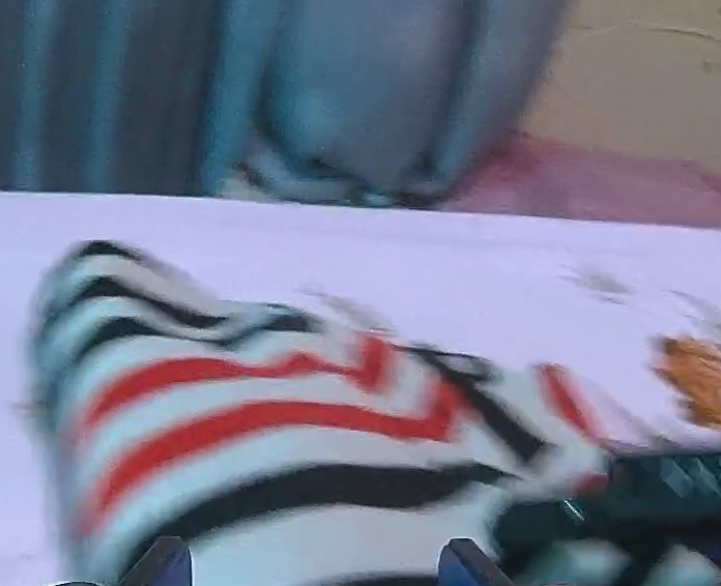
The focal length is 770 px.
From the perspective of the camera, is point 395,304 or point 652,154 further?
point 652,154

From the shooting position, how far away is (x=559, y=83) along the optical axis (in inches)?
69.67

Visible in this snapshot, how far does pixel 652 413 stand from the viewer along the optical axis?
1.757ft

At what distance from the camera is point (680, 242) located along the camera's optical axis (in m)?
0.787

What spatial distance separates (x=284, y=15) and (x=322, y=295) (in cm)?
103.3

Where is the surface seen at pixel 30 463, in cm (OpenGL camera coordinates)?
(-16.9, -8.6, -36.6)

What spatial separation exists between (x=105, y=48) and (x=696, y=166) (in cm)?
154.4

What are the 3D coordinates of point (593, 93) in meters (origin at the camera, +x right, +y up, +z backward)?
(0.574, 0.498, -1.819)

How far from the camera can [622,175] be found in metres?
1.692

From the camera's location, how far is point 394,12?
147.3cm

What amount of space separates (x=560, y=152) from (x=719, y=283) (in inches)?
39.00

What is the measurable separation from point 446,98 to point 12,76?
2.881ft

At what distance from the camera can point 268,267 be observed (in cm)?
57.6

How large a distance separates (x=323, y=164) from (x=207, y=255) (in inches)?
40.36

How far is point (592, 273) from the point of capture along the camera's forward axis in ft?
2.271

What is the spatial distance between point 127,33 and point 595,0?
1.052m

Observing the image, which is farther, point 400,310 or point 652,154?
point 652,154

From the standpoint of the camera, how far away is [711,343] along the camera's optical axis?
64.4 centimetres

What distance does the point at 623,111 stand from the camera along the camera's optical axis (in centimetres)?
188.0

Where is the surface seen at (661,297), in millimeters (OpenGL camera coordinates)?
(281, 0, -689)
